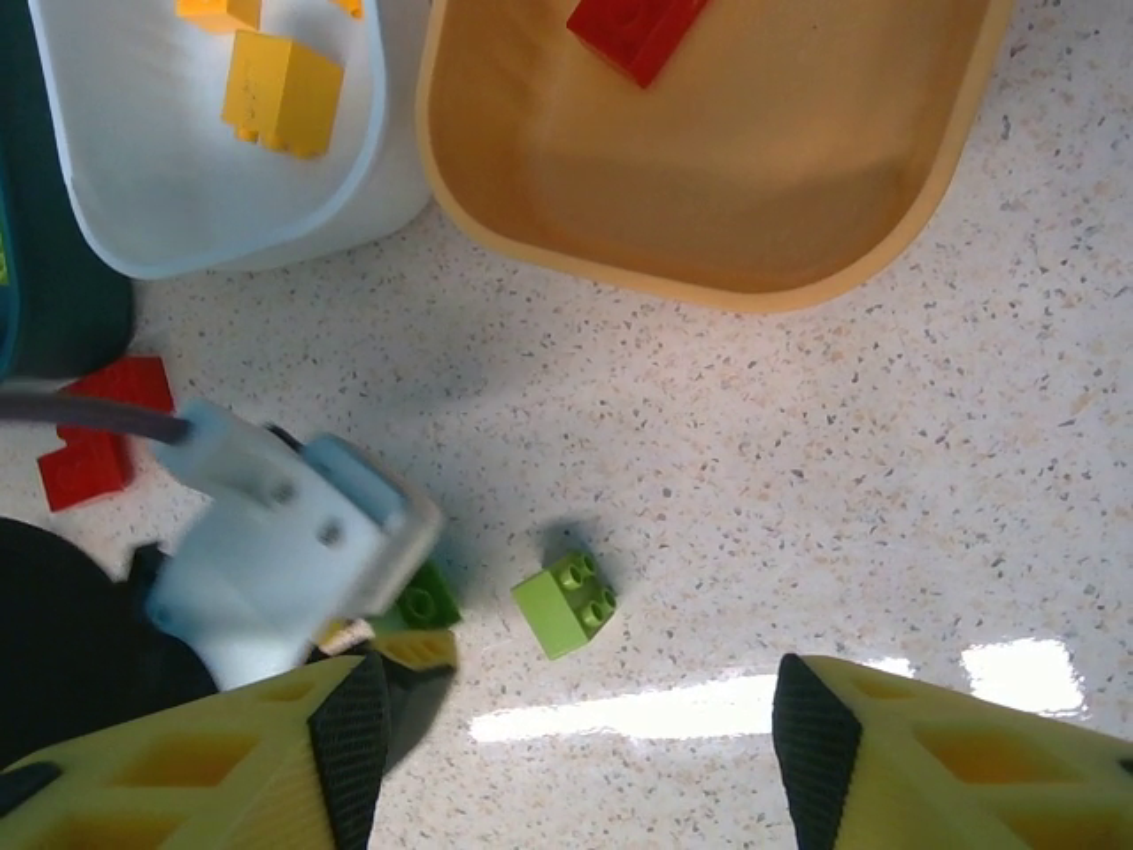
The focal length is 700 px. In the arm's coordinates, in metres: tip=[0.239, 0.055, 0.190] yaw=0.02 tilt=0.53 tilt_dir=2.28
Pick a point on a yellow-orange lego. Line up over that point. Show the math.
Yellow-orange lego: pixel (280, 98)
Going straight down, the gripper lands at: (746, 496)
Offset right in the picture: about -0.184 m
Offset up in the picture: about 0.163 m
Picture right, in the arm's axes = (cos(yaw), sin(yaw)) = (cos(0.02), sin(0.02)) = (1.000, 0.020)
Picture up, in the arm's axes = (-sin(yaw), cos(yaw)) = (-0.020, 1.000)
Move = offset right * picture right + offset up * picture up = -0.184 * (1.000, 0.020) + 0.163 * (-0.020, 1.000) = (-0.187, 0.159) m
Goal = tip + move = (0.239, 0.055) + (-0.187, 0.159) = (0.052, 0.214) m
Distance to move = sqrt((-0.187)^2 + 0.159^2) = 0.245 m
Already lined up (within 0.02 m)? 0.245 >= 0.02, so no
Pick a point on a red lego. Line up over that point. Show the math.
Red lego: pixel (89, 470)
Going straight down, the gripper lands at: (746, 496)
Offset right in the picture: about -0.336 m
Offset up in the picture: about 0.001 m
Picture right, in the arm's axes = (cos(yaw), sin(yaw)) = (cos(0.02), sin(0.02)) = (1.000, 0.020)
Picture up, in the arm's axes = (-sin(yaw), cos(yaw)) = (-0.020, 1.000)
Move = offset right * picture right + offset up * picture up = -0.336 * (1.000, 0.020) + 0.001 * (-0.020, 1.000) = (-0.336, -0.006) m
Goal = tip + move = (0.239, 0.055) + (-0.336, -0.006) = (-0.097, 0.049) m
Distance to move = sqrt((-0.336)^2 + (-0.006)^2) = 0.336 m
Already lined up (within 0.02 m)? 0.336 >= 0.02, so no
